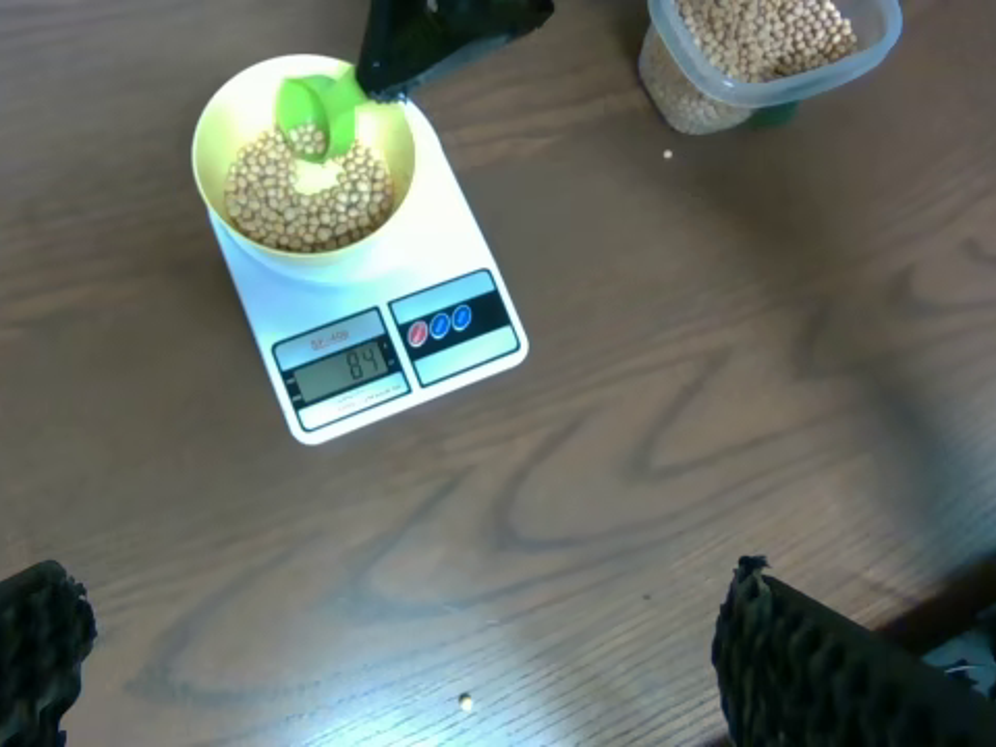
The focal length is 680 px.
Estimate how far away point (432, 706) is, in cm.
36.7
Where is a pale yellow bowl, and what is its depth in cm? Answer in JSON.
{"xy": [235, 117], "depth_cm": 36.7}
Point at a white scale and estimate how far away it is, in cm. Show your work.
Position in the image: (378, 335)
Edge pixels: (250, 323), (478, 228)
Size in the image = sqrt((478 - 250)^2 + (323 - 228)^2) = 247 px
Real size ≈ 15.1 cm
Distance = focal length * real size / size in the image = 680 * 15.1 / 247 = 41.6 cm
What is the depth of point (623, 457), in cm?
41.4
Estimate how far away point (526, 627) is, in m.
0.38
